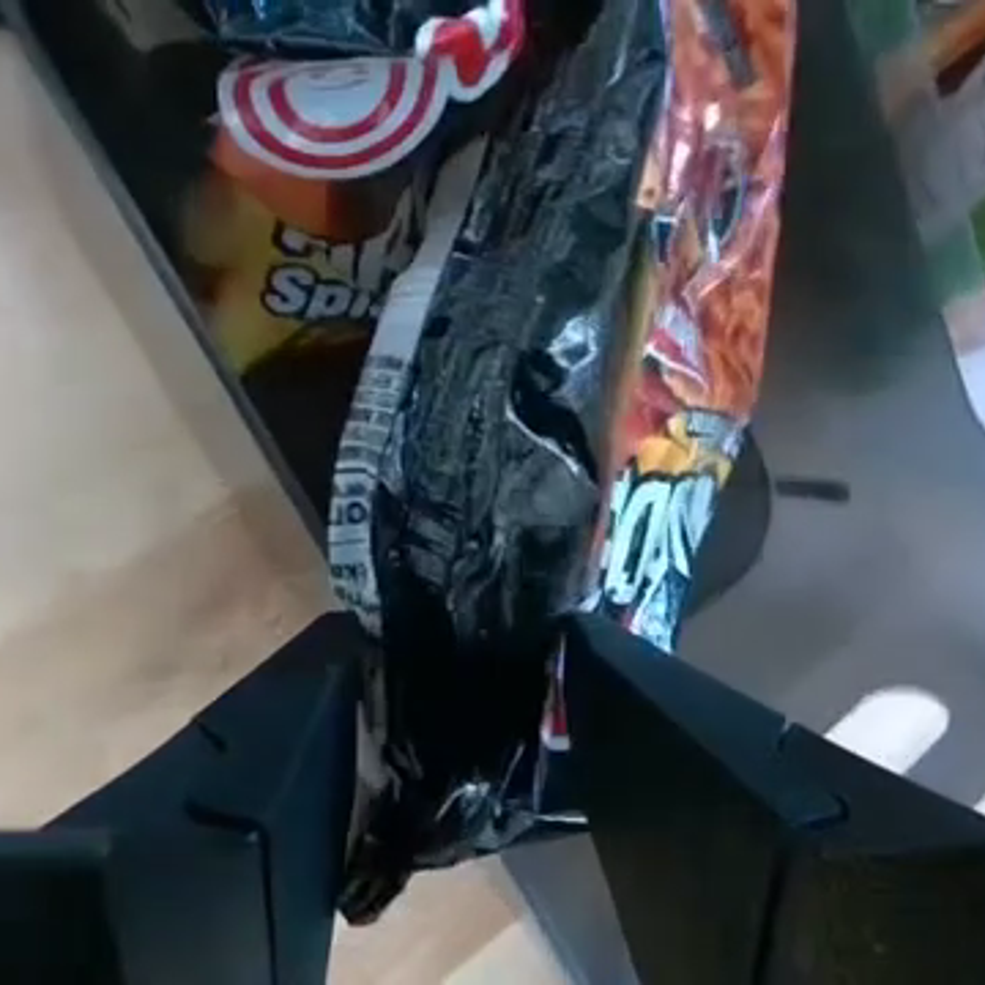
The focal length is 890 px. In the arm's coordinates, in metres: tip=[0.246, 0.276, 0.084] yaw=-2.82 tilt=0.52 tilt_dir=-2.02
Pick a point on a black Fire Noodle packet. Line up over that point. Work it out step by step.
Black Fire Noodle packet: at (548, 411)
Where the gripper would land: (458, 655)
Gap right in the image ≈ 0.008 m
Gap up in the image ≈ 0.029 m
Image right, in the arm's axes = (cos(yaw), sin(yaw)) = (cos(-2.82), sin(-2.82)) = (-0.949, -0.316)
Image up, in the arm's axes = (-sin(yaw), cos(yaw)) = (0.316, -0.949)
Move = gap right × image right + gap up × image up = 0.008 × (-0.949, -0.316) + 0.029 × (0.316, -0.949) = (0.002, -0.030) m
New position = tip + move = (0.246, 0.276) + (0.002, -0.030) = (0.248, 0.246) m
Distance to move = √(0.002² + (-0.030)²) = 0.030 m
Already lined up (within 0.02 m)? 0.030 ≥ 0.02, so no
